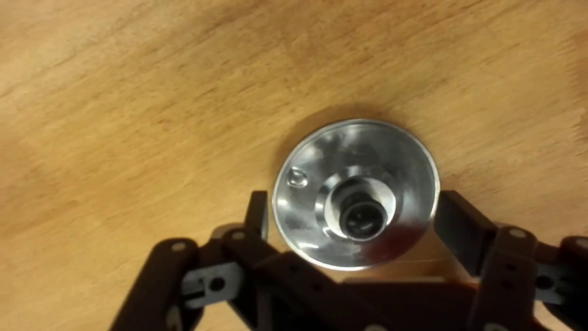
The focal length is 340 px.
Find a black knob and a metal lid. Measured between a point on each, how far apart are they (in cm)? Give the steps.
Black knob: at (362, 219), depth ≈ 16.8 cm
Metal lid: at (354, 199), depth ≈ 16.8 cm
Gap across the image ≈ 1.1 cm
Depth gap = 16.8 - 16.8 = 0.0 cm
Total distance = √(gap across the image² + depth gap²) = √(1.1² + 0.0²) = 1.1 cm
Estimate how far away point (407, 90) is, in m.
0.172
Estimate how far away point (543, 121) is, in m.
0.180
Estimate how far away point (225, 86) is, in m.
0.168
